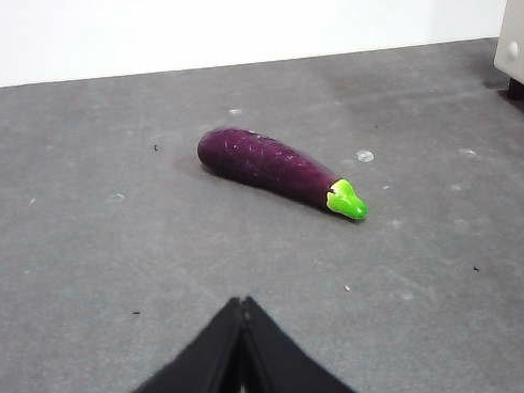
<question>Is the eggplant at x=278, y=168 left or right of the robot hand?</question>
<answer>right</answer>
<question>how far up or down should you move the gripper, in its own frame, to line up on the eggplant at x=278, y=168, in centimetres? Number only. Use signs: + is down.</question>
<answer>3.0</answer>
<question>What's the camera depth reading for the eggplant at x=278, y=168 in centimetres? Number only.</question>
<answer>38.8</answer>
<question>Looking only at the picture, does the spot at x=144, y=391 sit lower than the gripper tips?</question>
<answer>yes</answer>
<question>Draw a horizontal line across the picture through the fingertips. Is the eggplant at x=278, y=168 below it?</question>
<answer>no</answer>
